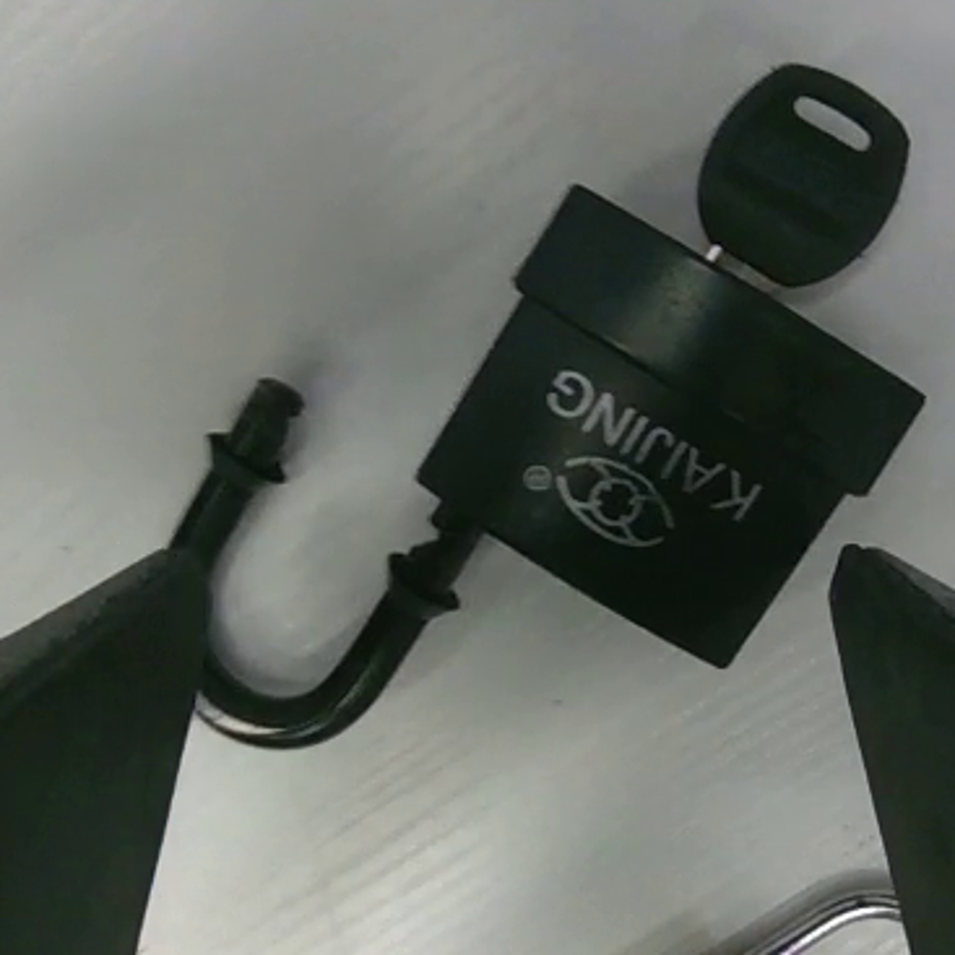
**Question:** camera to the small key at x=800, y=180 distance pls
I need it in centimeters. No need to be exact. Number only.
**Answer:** 15

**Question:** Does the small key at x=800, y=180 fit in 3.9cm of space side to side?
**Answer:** yep

